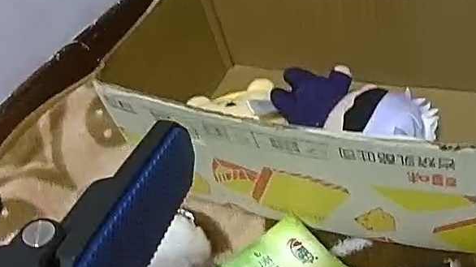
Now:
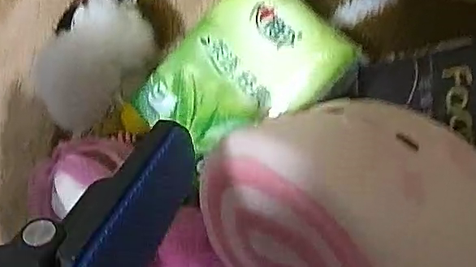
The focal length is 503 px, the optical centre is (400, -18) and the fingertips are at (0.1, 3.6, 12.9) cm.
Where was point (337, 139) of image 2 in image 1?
out of view
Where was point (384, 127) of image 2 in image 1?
out of view
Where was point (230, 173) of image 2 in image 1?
out of view
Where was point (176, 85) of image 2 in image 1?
out of view
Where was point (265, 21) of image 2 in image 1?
[296, 248]
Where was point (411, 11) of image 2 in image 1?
[380, 249]
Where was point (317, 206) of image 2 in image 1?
out of view
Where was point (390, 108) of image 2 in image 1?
out of view
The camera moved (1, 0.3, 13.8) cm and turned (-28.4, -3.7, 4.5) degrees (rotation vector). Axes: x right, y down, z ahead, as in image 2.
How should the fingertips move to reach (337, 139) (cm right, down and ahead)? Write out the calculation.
Same point in image 1: out of view, so can't triangulate
Estimated depth ~ 11.1 cm
Right of the camera ~ -1.5 cm
Down from the camera ~ 3.6 cm
Offset = (right, down, depth) - fingertips = (-1.5, 3.6, 11.1) - (0.1, 3.6, 12.9) = (-1.6, 0.0, -1.8) cm
Between the fingers? yes
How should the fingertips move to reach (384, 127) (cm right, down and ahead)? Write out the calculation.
Same point in image 1: out of view, so can't triangulate
Estimated depth ~ 12.2 cm
Right of the camera = (x - centre x) * depth / focal length = (384 - 400) * 12.2 / 503 = -0.4 cm
Down from the camera = (y - centre y) * depth / focal length = (127 - (-18)) * 12.2 / 503 = 3.5 cm
Offset = (right, down, depth) - fingertips = (-0.4, 3.5, 12.2) - (0.1, 3.6, 12.9) = (-0.5, -0.1, -0.7) cm
Between the fingers? yes
